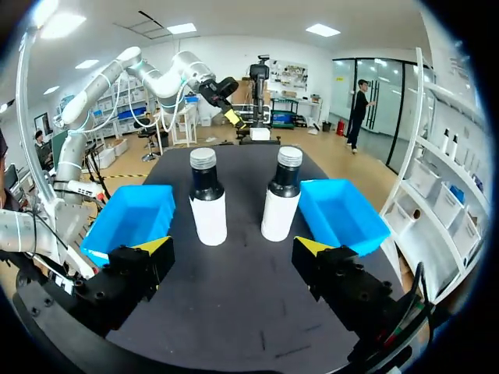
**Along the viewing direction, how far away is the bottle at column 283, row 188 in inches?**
10.7 inches.

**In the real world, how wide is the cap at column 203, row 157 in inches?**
1.5 inches.

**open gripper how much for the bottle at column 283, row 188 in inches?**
2.3 inches.

